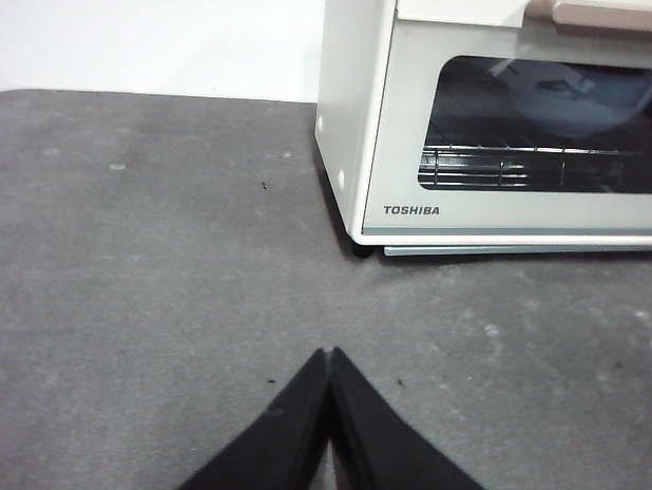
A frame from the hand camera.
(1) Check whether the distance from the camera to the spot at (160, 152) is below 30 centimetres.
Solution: no
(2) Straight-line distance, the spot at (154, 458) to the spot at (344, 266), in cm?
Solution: about 19.0 centimetres
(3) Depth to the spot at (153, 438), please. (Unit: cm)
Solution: about 23.2 centimetres
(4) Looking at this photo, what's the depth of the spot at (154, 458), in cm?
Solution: about 22.4 centimetres
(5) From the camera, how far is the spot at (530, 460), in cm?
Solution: about 24.2 centimetres
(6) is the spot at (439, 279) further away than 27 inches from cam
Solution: no
